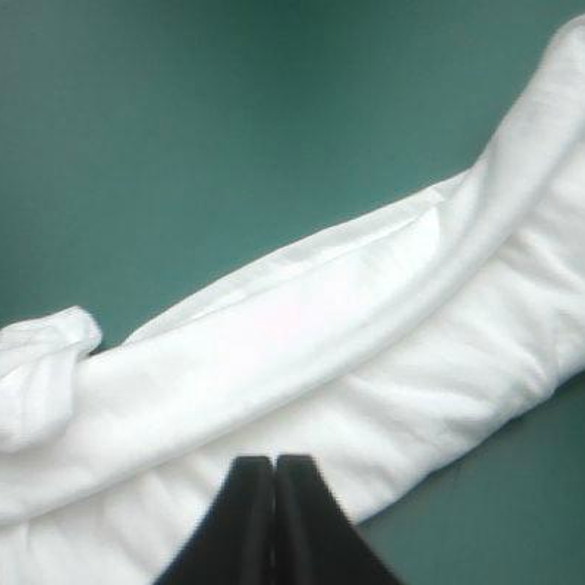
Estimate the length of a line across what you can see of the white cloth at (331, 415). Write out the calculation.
True size ~ 13.8 cm
Endpoints: (249, 264), (382, 508)
Size in pixels = sqrt((382 - 249)**2 + (508 - 264)**2) = 278 px
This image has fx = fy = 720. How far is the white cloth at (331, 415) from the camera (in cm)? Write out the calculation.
Depth = focal length * true size / size in pixels = 720 * 13.8 / 278 = 35.7 cm
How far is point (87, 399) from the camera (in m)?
0.340
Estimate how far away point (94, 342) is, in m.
0.358
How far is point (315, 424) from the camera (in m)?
0.339
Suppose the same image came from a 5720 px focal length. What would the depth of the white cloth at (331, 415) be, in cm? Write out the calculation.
Depth = focal length * true size / size in pixels = 5720 * 13.8 / 278 = 283.9 cm
